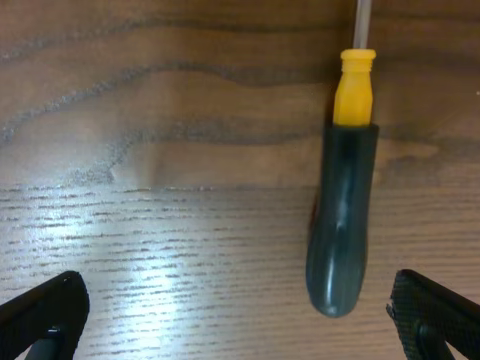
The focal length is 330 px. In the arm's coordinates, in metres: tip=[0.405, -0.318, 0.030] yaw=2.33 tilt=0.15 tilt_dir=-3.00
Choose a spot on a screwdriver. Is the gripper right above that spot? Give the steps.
Screwdriver: at (337, 251)
Spot straight below the gripper: (224, 235)
Error right in the picture ≈ 0.040 m
Error up in the picture ≈ 0.001 m
Picture right, in the arm's axes = (cos(yaw), sin(yaw)) = (cos(2.33), sin(2.33)) = (-0.688, 0.725)
Picture up, in the arm's axes = (-sin(yaw), cos(yaw)) = (-0.725, -0.688)
Move = error right * picture right + error up * picture up = 0.040 * (-0.688, 0.725) + 0.001 * (-0.725, -0.688) = (-0.028, 0.028) m
New position = tip + move = (0.405, -0.318) + (-0.028, 0.028) = (0.377, -0.290) m
Length of the move = sqrt((-0.028)^2 + 0.028^2) = 0.040 m
Lined up (within 0.02 m)? 0.040 >= 0.02, so no
